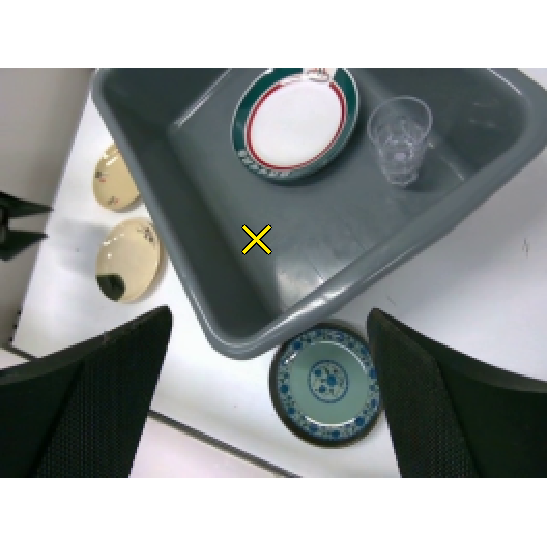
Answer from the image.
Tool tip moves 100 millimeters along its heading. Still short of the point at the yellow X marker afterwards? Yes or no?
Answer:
yes
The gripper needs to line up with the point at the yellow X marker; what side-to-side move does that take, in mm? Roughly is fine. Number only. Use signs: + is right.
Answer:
-33
